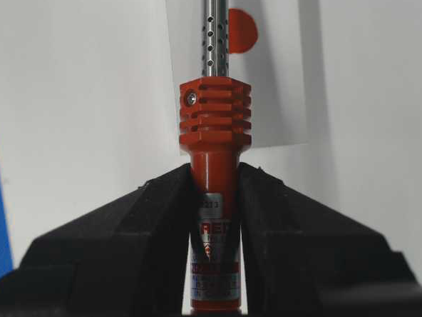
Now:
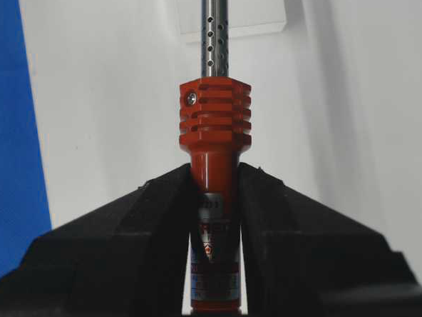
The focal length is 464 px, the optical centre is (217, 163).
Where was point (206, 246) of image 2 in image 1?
moved
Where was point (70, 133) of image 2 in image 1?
hidden
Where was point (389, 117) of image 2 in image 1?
[418, 247]
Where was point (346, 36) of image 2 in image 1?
[376, 150]
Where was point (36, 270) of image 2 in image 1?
on the gripper
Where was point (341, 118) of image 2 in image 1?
hidden
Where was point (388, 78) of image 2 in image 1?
[420, 202]
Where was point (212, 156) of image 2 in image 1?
moved
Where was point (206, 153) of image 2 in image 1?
moved
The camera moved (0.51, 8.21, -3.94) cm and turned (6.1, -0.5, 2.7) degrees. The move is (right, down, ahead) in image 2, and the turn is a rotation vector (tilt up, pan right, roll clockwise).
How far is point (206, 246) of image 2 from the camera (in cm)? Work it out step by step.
Same point in image 1: it moved, so can't triangulate
Depth ≈ 14.2 cm
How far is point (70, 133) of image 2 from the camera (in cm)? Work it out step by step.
Same point in image 1: hidden, so can't triangulate
Depth ≈ 24.5 cm
